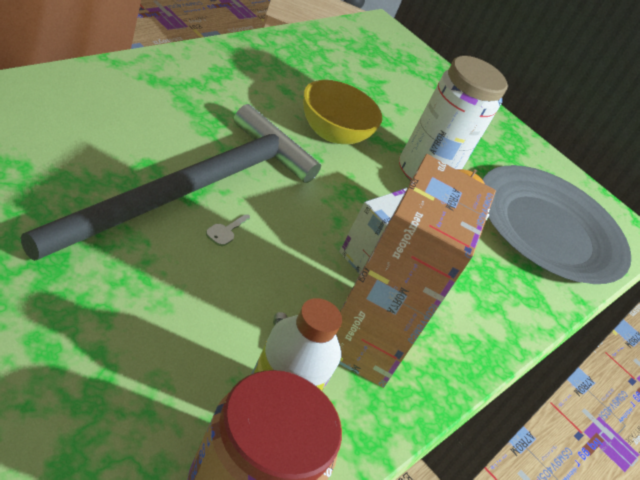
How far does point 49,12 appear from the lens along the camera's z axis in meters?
1.86

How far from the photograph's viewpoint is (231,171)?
786 mm

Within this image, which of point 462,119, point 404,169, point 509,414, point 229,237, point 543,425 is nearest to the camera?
point 229,237

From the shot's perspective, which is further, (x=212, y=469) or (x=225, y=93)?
(x=225, y=93)

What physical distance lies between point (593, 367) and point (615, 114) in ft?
3.38

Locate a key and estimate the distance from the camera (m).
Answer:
[223, 232], 0.737 m

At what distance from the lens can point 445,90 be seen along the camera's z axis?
832 mm

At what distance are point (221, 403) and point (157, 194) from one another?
0.27m

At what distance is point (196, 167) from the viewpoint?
75.6 cm

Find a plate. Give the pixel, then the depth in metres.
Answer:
(557, 225), 0.940 metres

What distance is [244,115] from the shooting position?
2.791ft

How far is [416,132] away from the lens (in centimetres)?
88.2

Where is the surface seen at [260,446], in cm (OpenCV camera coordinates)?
(-3.7, 12.7, 47.9)

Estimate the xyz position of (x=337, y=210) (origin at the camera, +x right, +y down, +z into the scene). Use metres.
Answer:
(0.019, -0.031, 0.824)

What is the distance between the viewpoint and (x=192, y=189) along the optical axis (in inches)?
29.50

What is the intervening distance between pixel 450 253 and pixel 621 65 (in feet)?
2.05

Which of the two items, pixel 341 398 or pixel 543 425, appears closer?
pixel 341 398

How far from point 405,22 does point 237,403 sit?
3.022 ft

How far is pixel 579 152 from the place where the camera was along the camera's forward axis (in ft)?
3.70
